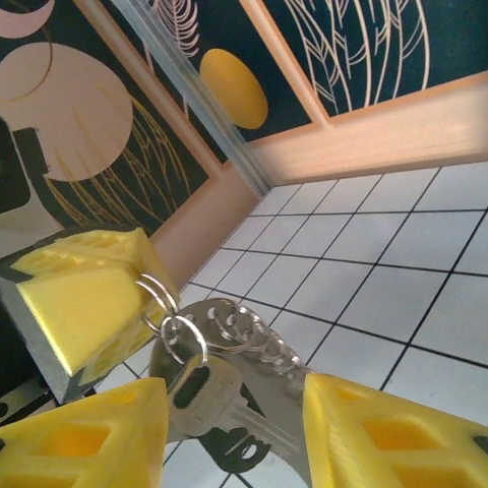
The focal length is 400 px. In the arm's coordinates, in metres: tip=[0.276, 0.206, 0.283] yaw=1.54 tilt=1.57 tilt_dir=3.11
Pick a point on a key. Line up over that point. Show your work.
Key: pixel (207, 390)
Where the gripper would land: below the picture
Offset right in the picture ≈ -0.021 m
Offset up in the picture ≈ 0.025 m
Picture right, in the arm's axes = (cos(yaw), sin(yaw)) = (cos(1.54), sin(1.54)) = (0.031, 1.000)
Picture up, in the arm's axes = (-sin(yaw), cos(yaw)) = (-1.000, 0.031)
Move = offset right × picture right + offset up × picture up = -0.021 × (0.031, 1.000) + 0.025 × (-1.000, 0.031) = (-0.026, -0.020) m
Target = tip + move = (0.276, 0.206) + (-0.026, -0.020) = (0.250, 0.186) m
Length of the move = √((-0.026)² + (-0.020)²) = 0.033 m
Lined up to begin with (within 0.02 m)? 0.033 ≥ 0.02, so no
